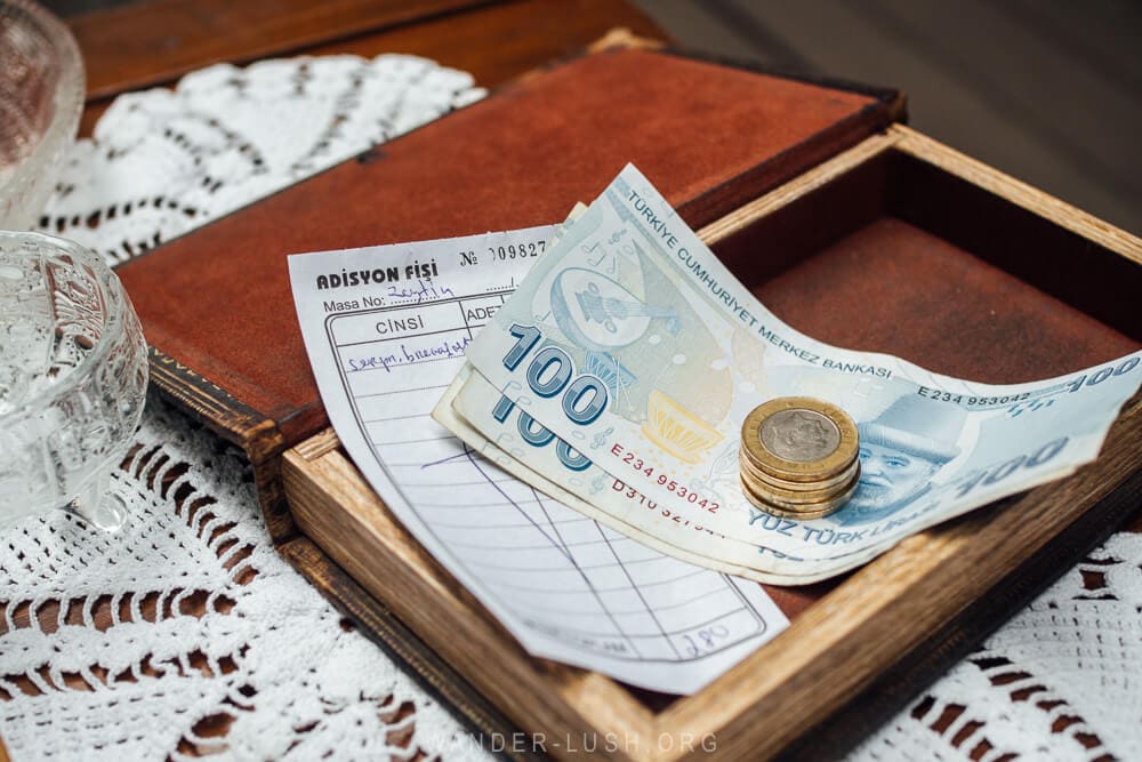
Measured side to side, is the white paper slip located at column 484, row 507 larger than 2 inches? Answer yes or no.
Yes
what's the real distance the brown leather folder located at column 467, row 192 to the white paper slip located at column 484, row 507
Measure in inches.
4.6
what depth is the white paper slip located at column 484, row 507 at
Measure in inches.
15.8
